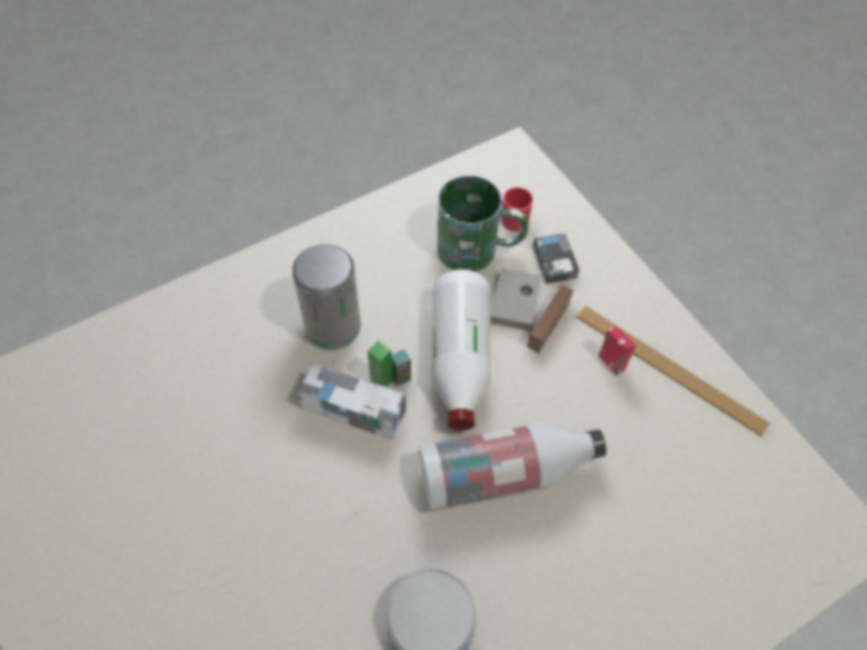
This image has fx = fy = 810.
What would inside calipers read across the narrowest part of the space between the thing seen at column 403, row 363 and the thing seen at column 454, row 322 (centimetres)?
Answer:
2
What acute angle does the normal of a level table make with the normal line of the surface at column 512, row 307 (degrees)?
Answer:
0
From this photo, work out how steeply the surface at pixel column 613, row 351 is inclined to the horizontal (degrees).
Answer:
89
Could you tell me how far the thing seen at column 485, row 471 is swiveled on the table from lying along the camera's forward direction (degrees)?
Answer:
77
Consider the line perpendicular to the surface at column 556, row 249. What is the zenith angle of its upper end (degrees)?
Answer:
0
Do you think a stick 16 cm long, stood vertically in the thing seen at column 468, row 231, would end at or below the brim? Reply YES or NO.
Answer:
NO
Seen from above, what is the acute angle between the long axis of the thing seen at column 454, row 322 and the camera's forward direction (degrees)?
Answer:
0
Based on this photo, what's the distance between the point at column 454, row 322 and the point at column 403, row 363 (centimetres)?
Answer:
7
